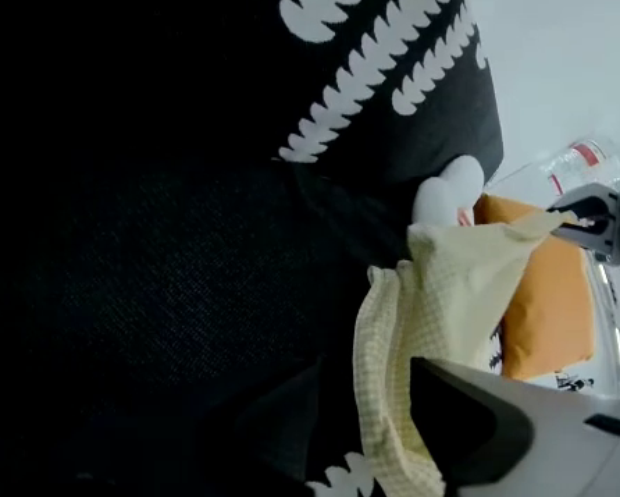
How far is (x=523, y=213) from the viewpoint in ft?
1.277

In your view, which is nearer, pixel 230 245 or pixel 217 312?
pixel 217 312

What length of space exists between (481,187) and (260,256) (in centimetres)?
45.8

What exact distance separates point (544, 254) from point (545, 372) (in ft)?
1.050

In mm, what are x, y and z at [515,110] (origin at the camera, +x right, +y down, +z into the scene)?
(473, -358, 306)

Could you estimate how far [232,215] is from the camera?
0.164m

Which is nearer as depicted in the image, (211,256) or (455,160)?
(211,256)

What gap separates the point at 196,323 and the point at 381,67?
0.247m

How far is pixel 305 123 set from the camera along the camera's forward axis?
186 millimetres

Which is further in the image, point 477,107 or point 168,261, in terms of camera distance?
point 477,107

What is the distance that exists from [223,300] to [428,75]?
0.286 m

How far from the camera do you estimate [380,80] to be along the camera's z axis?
0.535ft

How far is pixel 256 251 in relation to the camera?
16.1 cm

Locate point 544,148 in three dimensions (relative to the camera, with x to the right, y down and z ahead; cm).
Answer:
(89.6, -43.5, 46.7)

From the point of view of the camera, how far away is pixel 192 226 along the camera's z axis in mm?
143

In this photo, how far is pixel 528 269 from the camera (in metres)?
0.339

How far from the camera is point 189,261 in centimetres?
13.2

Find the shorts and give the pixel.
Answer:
[431,308]
